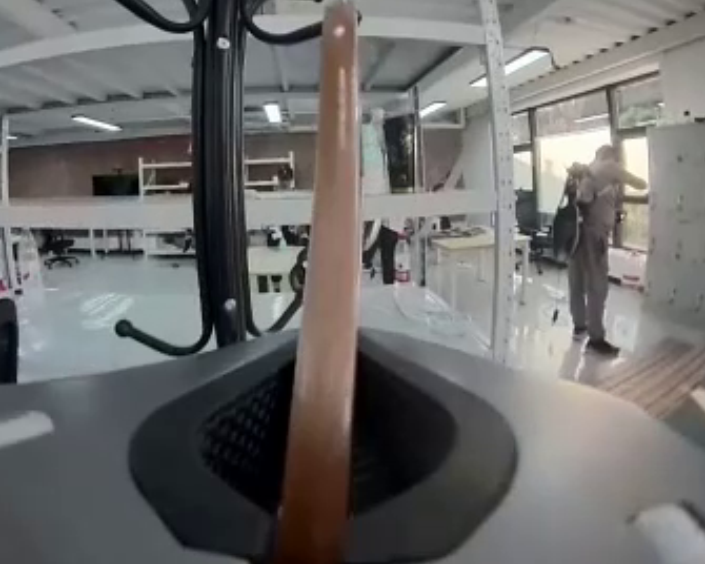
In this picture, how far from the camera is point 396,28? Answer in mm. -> 560 mm
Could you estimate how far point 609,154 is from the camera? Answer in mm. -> 2033 mm
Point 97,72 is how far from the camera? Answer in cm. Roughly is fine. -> 64 cm
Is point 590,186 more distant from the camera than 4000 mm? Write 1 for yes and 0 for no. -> 0
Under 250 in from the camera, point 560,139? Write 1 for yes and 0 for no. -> 1
